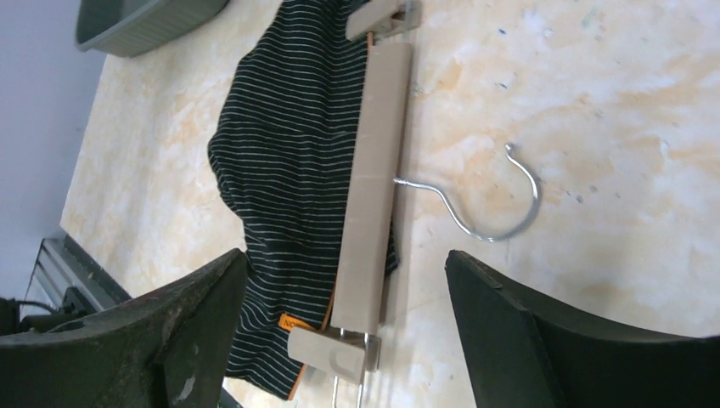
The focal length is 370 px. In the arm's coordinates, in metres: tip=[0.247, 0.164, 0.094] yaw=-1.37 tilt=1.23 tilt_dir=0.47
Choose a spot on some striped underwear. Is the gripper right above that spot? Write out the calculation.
Striped underwear: at (281, 146)
Spot straight below the gripper: (437, 272)
Offset right in the image ~ -0.102 m
Offset up in the image ~ 0.094 m
Image right, in the arm's axes = (cos(yaw), sin(yaw)) = (cos(-1.37), sin(-1.37)) = (0.199, -0.980)
Image up, in the arm's axes = (-sin(yaw), cos(yaw)) = (0.980, 0.199)
Move = offset right * image right + offset up * image up = -0.102 * (0.199, -0.980) + 0.094 * (0.980, 0.199) = (0.072, 0.119) m
Goal = tip + move = (0.247, 0.164) + (0.072, 0.119) = (0.319, 0.283) m
Distance to move = sqrt(0.072**2 + 0.119**2) = 0.139 m
Lined up (within 0.02 m)? 0.139 >= 0.02, so no
